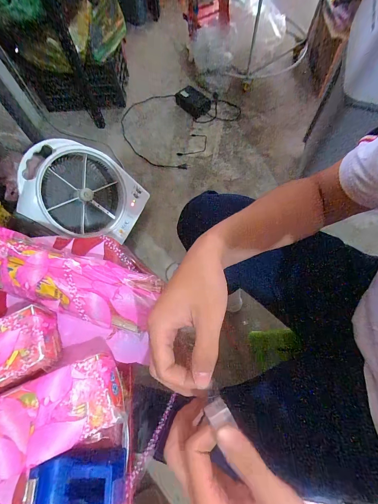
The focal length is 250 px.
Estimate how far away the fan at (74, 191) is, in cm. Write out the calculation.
Opposite edges: (20, 161), (137, 219)
Real size: about 45.8 cm
Size in the image = sqrt((137 - 20)^2 + (219 - 161)^2) = 131 px
Depth = focal length * real size / size in the image = 250 * 45.8 / 131 = 87.4 cm
